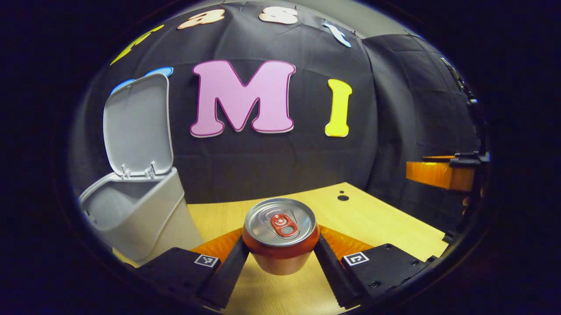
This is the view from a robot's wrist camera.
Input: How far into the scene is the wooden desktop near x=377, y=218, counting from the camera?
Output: about 40.1 centimetres
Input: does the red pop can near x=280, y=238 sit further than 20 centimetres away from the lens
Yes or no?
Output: no
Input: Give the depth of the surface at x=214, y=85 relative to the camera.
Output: about 35.0 centimetres
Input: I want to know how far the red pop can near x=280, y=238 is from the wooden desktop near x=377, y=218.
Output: about 51.6 centimetres
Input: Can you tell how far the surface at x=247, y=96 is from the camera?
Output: about 39.9 centimetres
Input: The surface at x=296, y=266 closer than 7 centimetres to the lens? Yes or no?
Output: no
